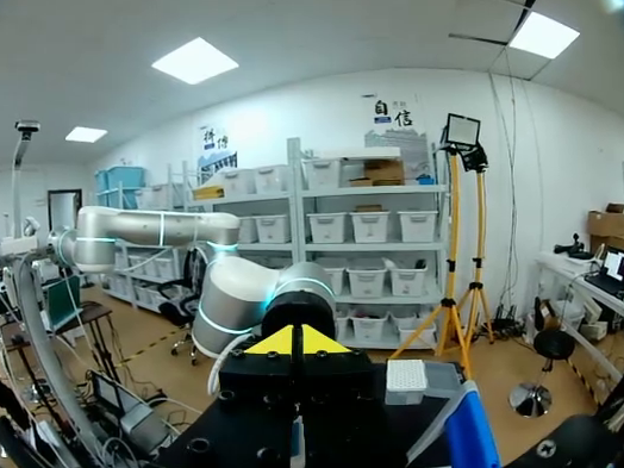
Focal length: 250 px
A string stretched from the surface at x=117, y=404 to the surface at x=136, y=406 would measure 0.11 metres.
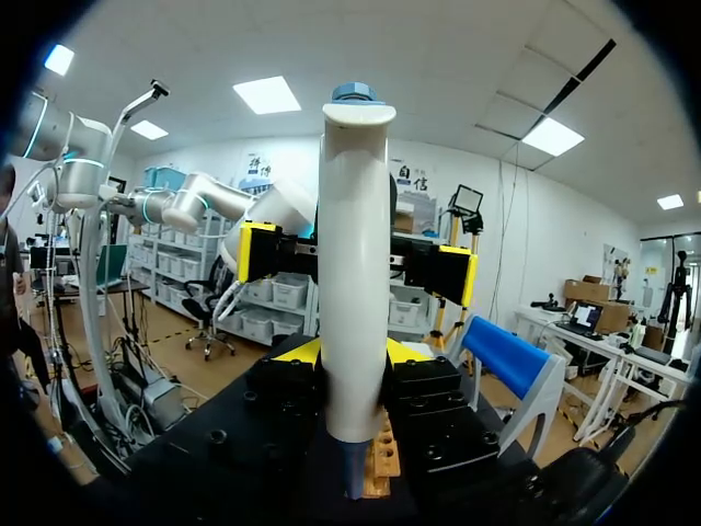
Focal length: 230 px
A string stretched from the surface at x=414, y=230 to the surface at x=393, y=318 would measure 1.03 metres.
